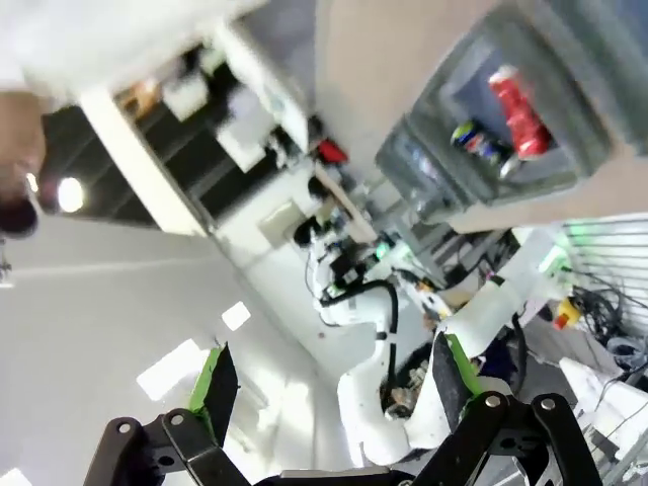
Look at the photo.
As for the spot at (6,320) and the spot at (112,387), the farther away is the spot at (112,387).
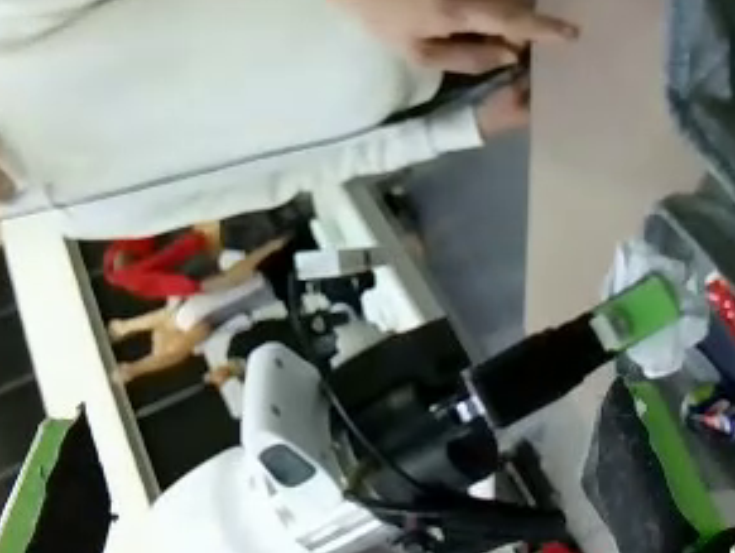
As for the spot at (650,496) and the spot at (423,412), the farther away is the spot at (423,412).
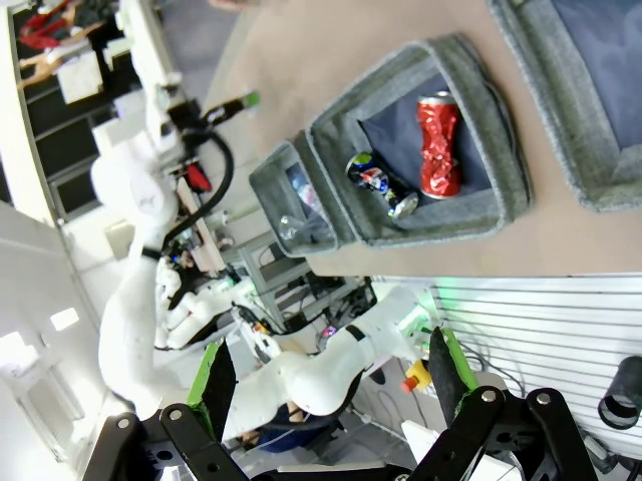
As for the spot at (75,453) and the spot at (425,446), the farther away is the spot at (75,453).
